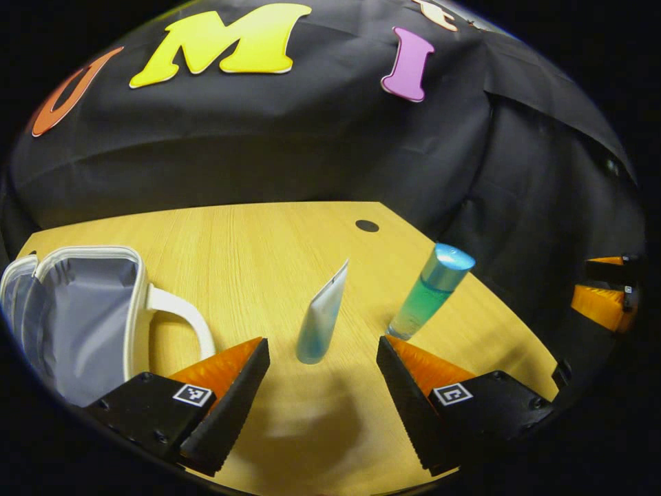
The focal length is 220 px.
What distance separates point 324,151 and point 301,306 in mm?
367

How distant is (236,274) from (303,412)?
20.2 centimetres

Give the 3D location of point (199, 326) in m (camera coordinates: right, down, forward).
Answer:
(-0.118, 0.080, 0.159)

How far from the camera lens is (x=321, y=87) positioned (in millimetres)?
326

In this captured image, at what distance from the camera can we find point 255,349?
11.7 cm

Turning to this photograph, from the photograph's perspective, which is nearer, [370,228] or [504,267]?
[370,228]

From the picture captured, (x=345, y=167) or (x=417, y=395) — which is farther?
(x=345, y=167)

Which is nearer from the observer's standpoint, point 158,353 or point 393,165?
point 158,353

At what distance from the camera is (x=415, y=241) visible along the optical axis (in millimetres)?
422

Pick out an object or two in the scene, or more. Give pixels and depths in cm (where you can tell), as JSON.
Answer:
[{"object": "wooden table", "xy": [274, 248], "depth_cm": 32.6}, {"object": "tube", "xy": [321, 322]}, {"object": "bottle", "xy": [431, 291], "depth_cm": 16.5}]

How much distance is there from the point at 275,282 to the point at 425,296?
177mm

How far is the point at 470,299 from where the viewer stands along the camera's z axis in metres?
0.294

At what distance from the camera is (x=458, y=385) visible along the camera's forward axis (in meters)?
0.062

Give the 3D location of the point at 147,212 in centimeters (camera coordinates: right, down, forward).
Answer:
(-39.4, -8.9, 34.3)

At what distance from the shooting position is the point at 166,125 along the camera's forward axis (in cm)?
25.1

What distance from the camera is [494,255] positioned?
595 mm

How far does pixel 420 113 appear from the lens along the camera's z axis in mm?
434

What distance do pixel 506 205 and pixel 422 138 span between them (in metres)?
0.366
